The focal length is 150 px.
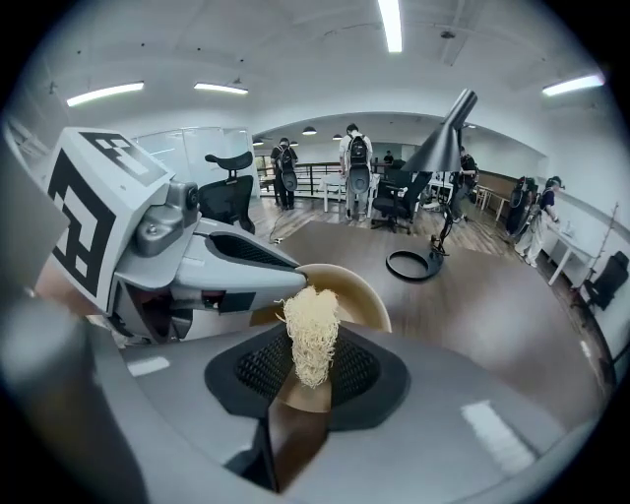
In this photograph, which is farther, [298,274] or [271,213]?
[271,213]

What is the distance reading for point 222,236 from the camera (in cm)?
11.9

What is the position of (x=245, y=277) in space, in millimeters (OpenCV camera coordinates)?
(-44, 20, 92)

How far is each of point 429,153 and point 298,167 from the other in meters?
4.437

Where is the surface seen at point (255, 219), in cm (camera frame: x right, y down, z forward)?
(-122.6, -60.5, 305.4)

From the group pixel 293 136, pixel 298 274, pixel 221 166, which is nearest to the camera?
pixel 298 274

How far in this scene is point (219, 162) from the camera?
80.8cm

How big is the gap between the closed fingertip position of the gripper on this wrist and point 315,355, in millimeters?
33

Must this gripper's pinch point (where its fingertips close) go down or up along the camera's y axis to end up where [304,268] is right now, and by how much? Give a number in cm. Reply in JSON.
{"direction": "up", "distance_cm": 3.4}

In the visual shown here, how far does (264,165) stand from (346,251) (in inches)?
202.63

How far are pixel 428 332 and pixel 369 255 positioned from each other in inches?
11.24

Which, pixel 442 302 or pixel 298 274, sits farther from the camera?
pixel 442 302

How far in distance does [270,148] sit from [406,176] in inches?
169.22

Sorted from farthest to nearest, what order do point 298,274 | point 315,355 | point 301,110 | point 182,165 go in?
1. point 301,110
2. point 182,165
3. point 298,274
4. point 315,355

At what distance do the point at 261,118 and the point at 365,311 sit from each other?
17.261 feet

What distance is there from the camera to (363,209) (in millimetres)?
2475

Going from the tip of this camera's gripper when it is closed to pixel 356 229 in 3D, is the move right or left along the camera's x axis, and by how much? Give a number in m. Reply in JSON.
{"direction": "right", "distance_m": 0.204}

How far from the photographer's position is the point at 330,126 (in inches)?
138.33

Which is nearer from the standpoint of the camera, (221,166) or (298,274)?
(298,274)

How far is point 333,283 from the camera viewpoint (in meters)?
0.134

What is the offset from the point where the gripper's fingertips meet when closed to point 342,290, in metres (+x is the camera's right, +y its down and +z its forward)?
(0.034, -0.013, 0.026)

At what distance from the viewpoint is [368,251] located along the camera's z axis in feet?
1.612

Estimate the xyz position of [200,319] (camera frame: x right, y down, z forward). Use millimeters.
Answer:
(-257, 166, 275)

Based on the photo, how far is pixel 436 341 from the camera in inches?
8.24

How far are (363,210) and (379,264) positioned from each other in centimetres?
228.0

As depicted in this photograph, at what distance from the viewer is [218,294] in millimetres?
82

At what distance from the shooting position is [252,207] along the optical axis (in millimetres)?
3894
